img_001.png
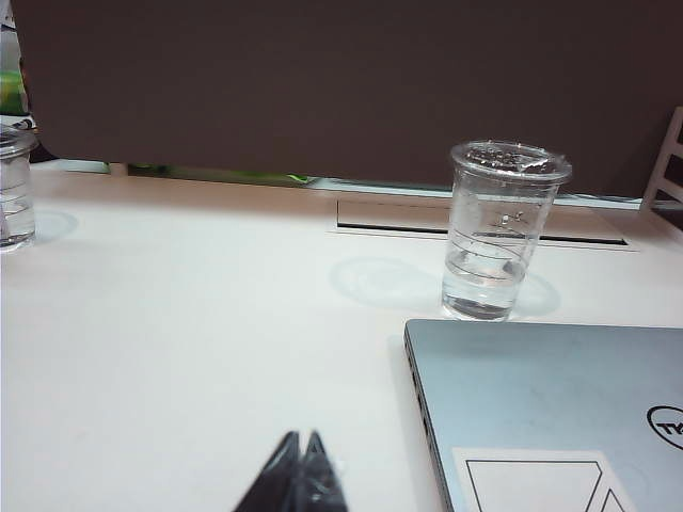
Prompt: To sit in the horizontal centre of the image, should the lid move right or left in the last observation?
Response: left

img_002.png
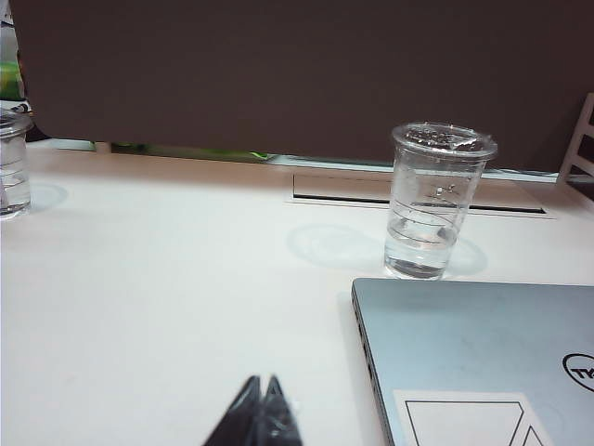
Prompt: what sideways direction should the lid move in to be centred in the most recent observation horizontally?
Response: left

